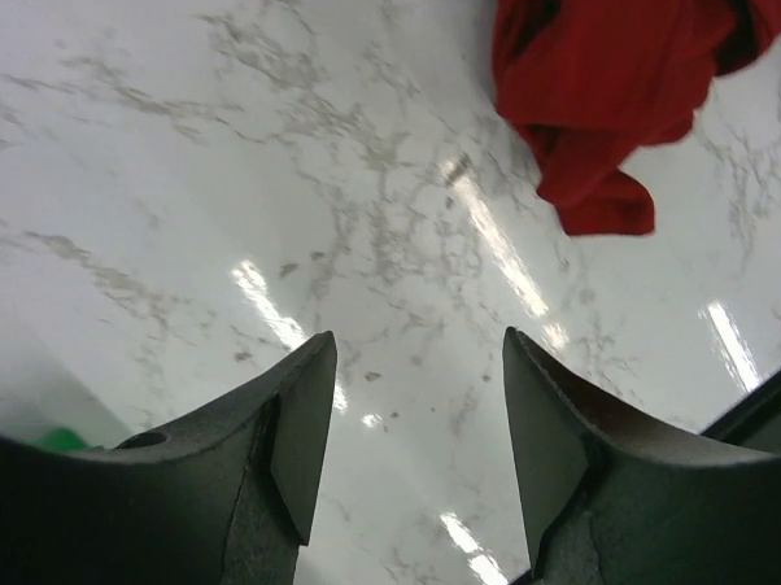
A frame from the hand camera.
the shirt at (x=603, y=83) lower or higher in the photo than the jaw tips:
higher
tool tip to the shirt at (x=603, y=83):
195 mm
